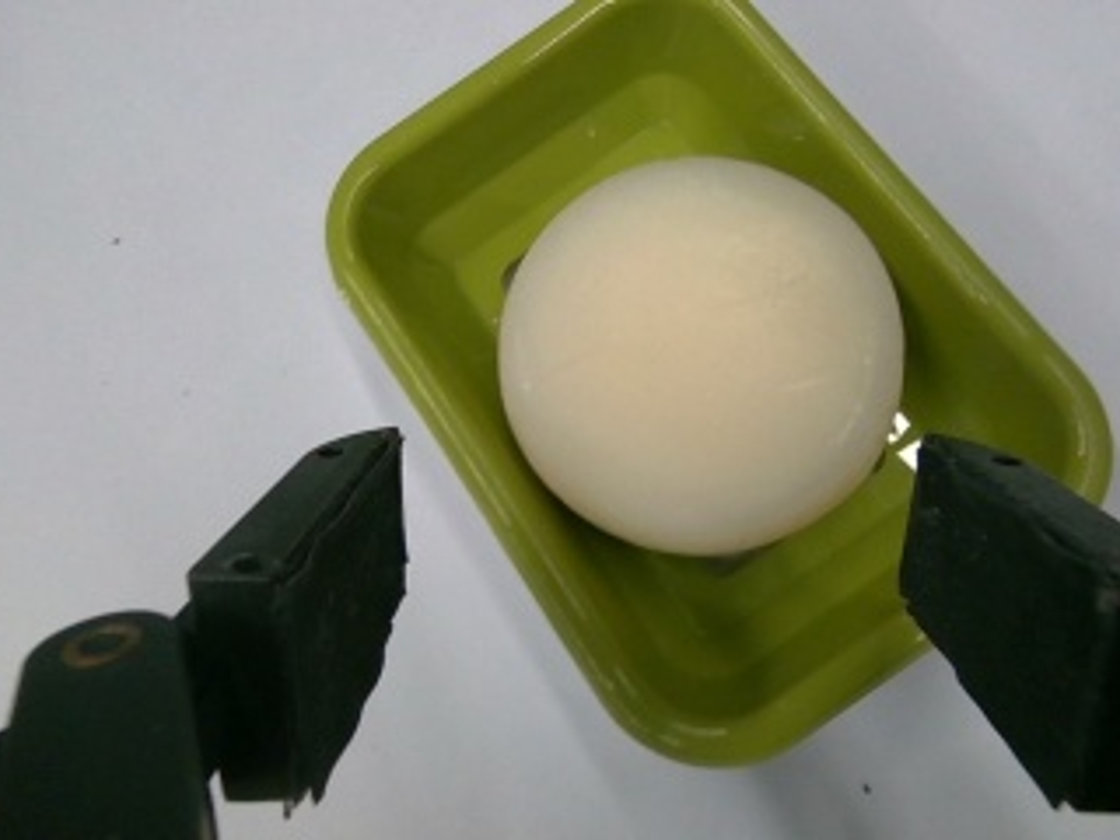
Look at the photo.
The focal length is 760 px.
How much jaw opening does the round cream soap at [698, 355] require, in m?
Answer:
Somewhere near 0.064 m.
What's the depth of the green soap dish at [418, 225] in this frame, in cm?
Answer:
About 15.8 cm.
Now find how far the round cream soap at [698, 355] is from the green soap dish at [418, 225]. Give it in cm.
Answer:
Best guess: 7.3 cm.
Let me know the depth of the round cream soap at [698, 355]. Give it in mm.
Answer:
The round cream soap at [698, 355] sits about 117 mm away.
